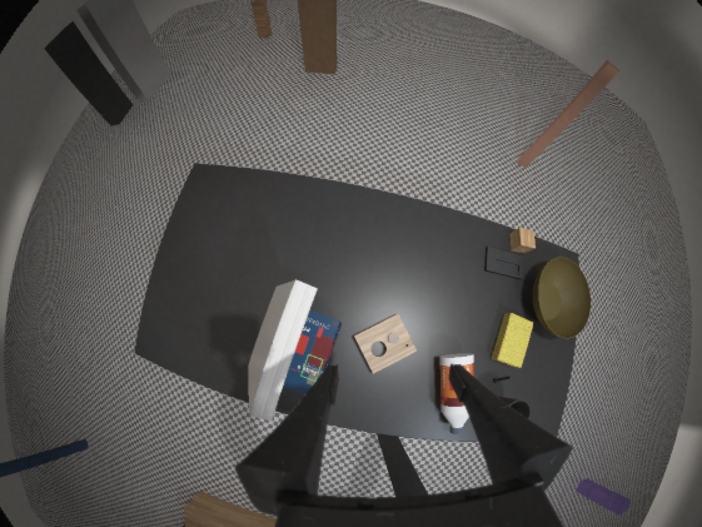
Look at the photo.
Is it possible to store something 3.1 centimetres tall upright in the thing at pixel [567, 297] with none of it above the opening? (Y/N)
Y
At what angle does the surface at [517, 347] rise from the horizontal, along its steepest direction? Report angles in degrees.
0
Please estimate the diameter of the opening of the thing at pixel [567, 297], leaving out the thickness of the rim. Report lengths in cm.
18.2
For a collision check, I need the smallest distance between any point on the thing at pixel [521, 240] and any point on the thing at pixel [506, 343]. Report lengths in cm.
15.3
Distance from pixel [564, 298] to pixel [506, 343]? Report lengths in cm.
23.6
